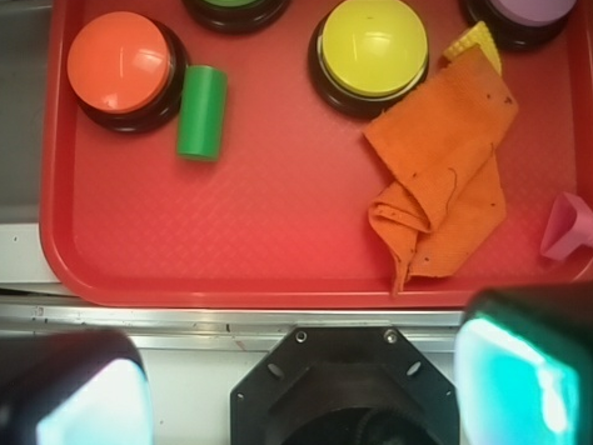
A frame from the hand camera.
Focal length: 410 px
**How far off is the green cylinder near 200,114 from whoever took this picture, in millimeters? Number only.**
271

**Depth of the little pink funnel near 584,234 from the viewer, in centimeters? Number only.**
27

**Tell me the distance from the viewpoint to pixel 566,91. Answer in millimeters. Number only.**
294

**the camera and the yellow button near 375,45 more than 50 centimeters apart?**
No

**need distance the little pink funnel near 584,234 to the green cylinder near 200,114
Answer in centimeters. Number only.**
27

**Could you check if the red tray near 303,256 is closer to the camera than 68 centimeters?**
Yes

